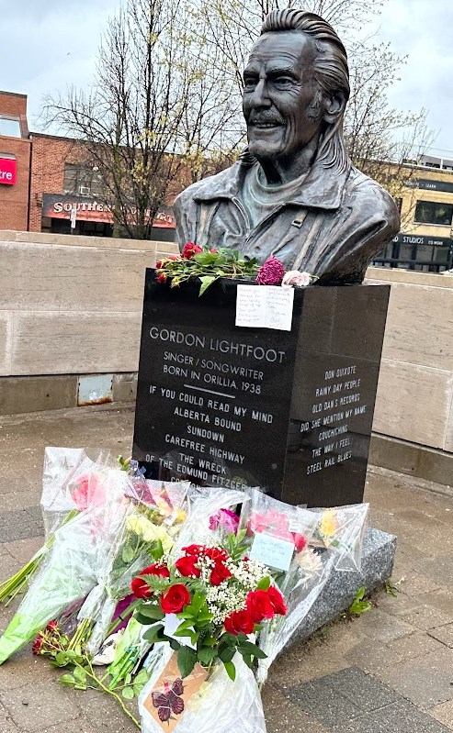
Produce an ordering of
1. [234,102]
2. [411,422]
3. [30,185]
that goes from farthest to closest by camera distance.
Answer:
[30,185] > [234,102] > [411,422]

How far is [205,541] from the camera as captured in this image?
10.4 feet

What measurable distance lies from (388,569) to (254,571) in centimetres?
168

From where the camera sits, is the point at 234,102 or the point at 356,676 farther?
the point at 234,102

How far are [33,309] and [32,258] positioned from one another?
48 cm

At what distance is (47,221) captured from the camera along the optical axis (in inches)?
1426

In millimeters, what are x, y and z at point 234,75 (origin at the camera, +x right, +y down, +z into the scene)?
(153, -5389, 14477)

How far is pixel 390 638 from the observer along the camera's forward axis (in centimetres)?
376

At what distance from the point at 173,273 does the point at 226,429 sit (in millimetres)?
798

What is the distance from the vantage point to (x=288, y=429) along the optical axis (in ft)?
11.6

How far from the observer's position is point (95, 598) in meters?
3.48

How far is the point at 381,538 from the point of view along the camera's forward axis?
14.0 feet

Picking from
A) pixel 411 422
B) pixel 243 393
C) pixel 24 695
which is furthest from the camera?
pixel 411 422

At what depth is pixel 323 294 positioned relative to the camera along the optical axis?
356 cm

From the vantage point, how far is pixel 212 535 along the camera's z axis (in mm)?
3252

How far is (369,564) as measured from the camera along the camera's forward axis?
406 cm

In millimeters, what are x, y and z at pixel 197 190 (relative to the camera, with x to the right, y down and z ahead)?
(-163, -978, 4336)

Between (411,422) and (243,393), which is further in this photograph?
(411,422)

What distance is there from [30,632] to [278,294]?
183 cm

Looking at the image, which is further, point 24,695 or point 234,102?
point 234,102

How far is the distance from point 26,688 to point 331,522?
1.44m

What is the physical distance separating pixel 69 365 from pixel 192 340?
4.11 m

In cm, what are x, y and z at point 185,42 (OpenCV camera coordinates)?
(-77, -608, 1466)
